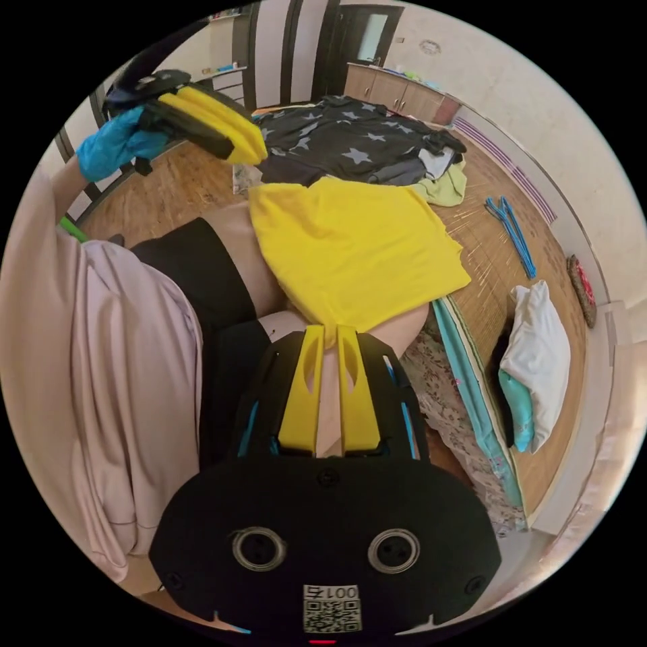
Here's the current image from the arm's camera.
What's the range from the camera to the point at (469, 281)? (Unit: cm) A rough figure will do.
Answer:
32 centimeters.
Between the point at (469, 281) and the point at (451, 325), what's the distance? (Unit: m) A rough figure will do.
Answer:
About 0.12 meters, straight-line.
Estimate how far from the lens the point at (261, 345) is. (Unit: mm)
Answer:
Estimated at 211 millimeters.
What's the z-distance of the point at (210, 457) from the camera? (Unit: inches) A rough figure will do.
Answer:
The camera is 5 inches from the point at (210, 457).
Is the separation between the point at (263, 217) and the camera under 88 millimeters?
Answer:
no
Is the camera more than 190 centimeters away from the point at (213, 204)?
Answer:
no
